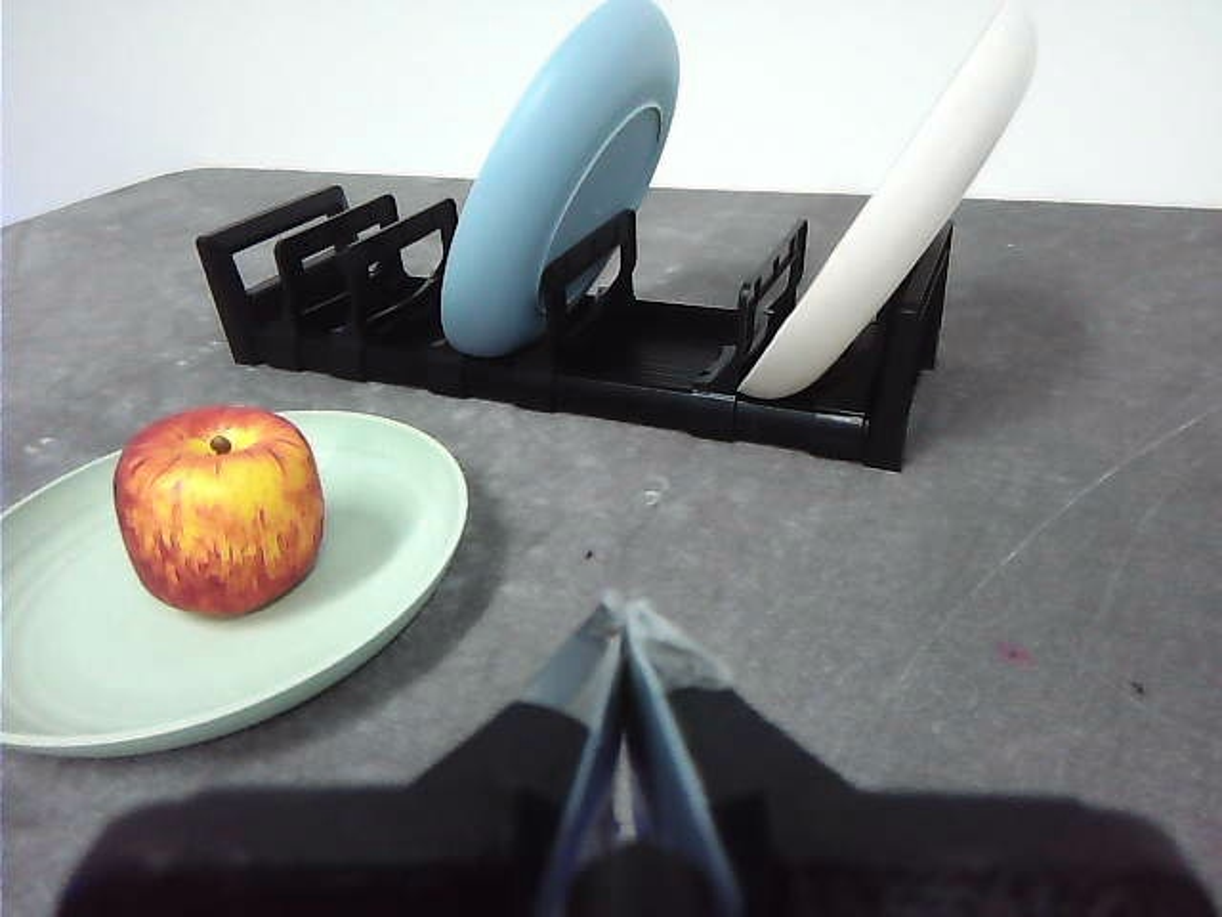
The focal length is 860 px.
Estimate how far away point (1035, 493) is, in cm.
36.3
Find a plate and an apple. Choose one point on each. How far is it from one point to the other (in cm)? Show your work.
Plate: at (111, 673), depth ≈ 30.9 cm
Apple: at (218, 488), depth ≈ 29.2 cm
Gap in the image plane ≈ 8.1 cm
Depth gap = 30.9 - 29.2 = 1.7 cm
Distance = √(gap in the image plane² + depth gap²) = √(8.1² + 1.7²) = 8.3 cm
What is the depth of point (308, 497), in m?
0.319
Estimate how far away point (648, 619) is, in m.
0.125
